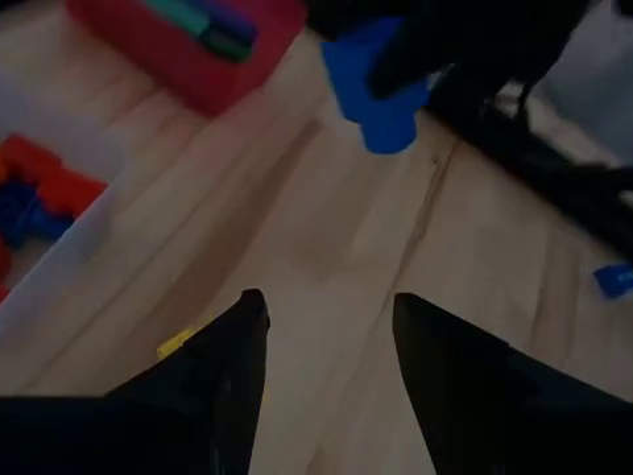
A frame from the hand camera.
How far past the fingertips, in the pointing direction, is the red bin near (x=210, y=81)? Around 264 mm to go.
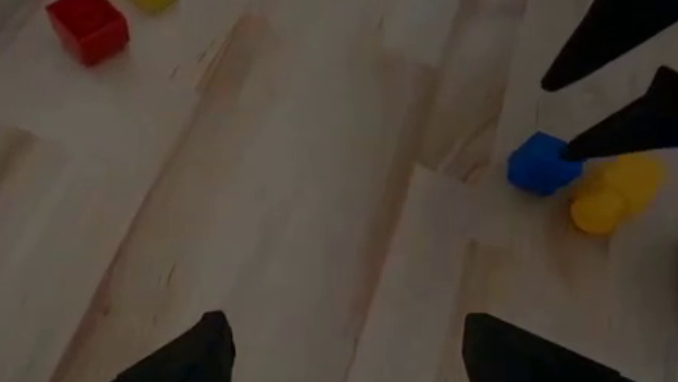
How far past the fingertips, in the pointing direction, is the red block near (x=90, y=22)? Around 217 mm to go.
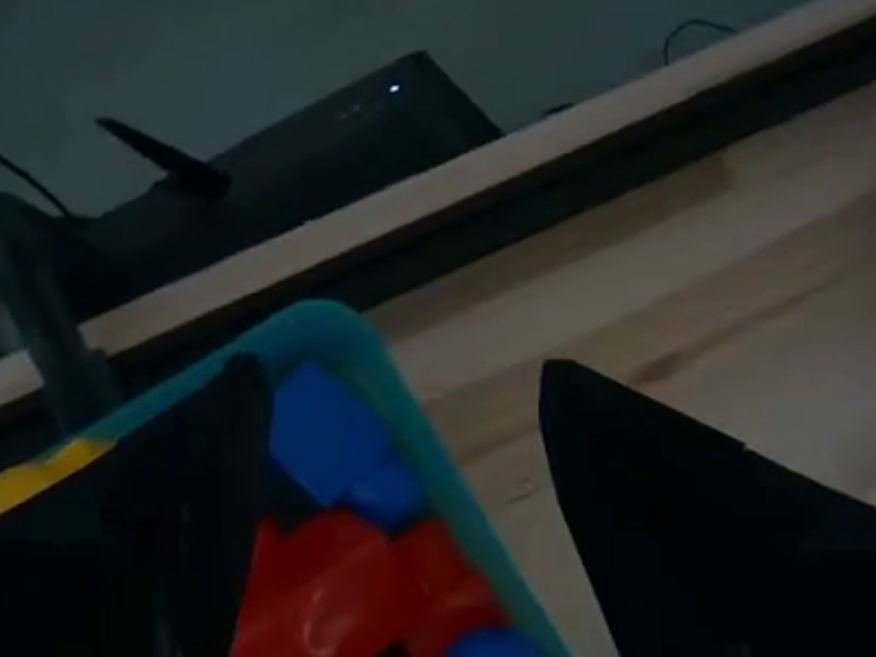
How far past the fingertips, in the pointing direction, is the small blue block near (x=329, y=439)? Around 99 mm to go.
